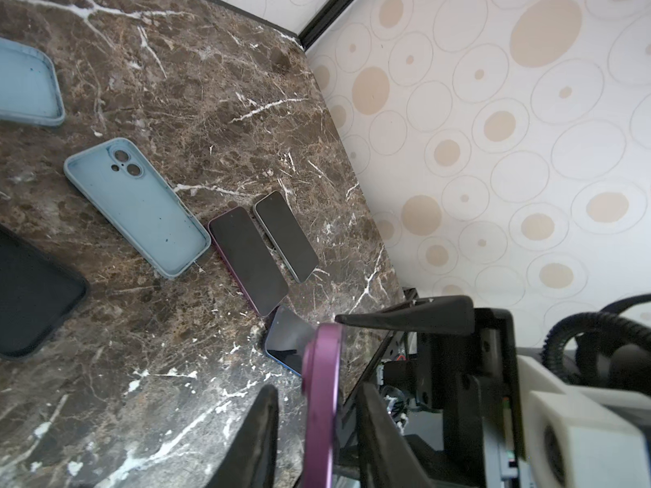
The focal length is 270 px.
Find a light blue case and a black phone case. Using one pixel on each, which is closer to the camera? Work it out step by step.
Light blue case: pixel (137, 202), depth: about 31.0 cm
Black phone case: pixel (4, 293), depth: about 21.8 cm
Compare the depths: 21.8 < 31.0
Answer: black phone case
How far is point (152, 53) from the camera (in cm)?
37.9
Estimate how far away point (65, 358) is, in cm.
23.5
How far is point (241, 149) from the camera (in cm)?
45.0
